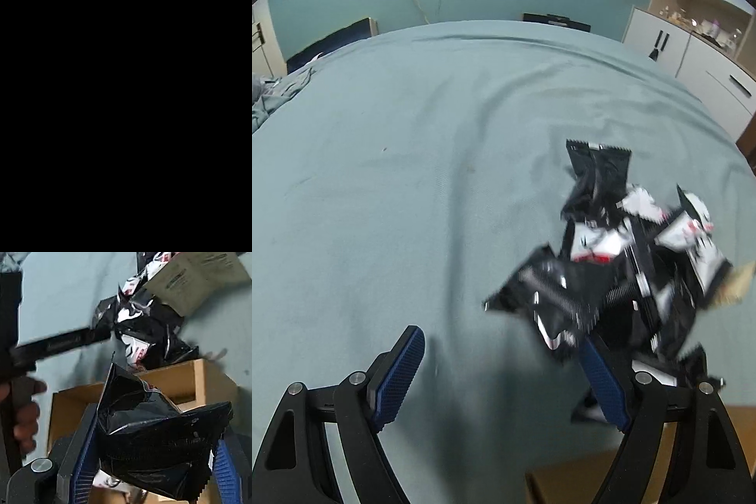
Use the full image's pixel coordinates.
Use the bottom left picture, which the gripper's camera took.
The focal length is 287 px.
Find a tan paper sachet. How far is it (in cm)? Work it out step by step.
Pixel: (201, 272)
Endpoints: (158, 299), (238, 256)
Apparent size = sqrt((238 - 158)**2 + (299 - 256)**2) = 91 px
True size ~ 9.0 cm
Distance from the camera = focal length * true size / apparent size = 287 * 9.0 / 91 = 28.4 cm
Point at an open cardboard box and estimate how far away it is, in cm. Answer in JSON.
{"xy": [214, 390], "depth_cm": 20.1}
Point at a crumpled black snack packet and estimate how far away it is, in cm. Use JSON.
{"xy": [161, 442], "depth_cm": 10.7}
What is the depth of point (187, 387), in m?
0.244
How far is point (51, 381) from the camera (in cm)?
42.7
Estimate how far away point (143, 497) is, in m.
0.257
